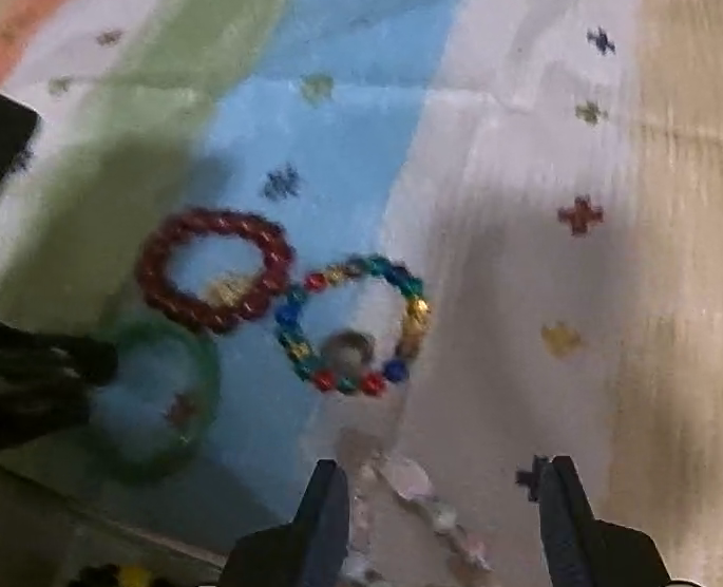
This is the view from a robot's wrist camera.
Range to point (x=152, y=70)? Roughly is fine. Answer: 38 cm
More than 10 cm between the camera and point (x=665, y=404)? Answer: Yes
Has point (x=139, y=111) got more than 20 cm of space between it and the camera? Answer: Yes
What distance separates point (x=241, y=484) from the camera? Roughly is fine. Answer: 24 cm
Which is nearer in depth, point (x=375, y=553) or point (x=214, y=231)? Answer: Point (x=375, y=553)
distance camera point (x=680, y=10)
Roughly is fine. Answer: 32 cm
